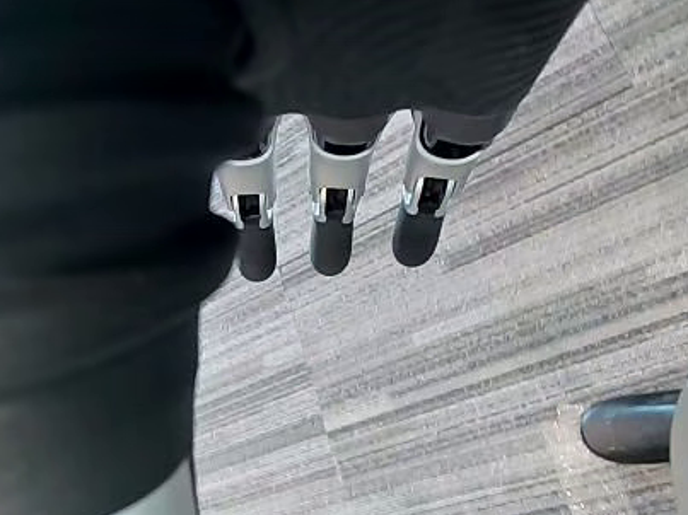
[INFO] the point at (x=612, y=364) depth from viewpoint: 54.9cm
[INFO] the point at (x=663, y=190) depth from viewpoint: 55.7cm
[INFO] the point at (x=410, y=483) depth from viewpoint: 60.8cm
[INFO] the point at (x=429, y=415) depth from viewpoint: 61.3cm
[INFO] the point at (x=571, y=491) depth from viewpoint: 54.4cm
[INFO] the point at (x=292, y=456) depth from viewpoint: 67.6cm
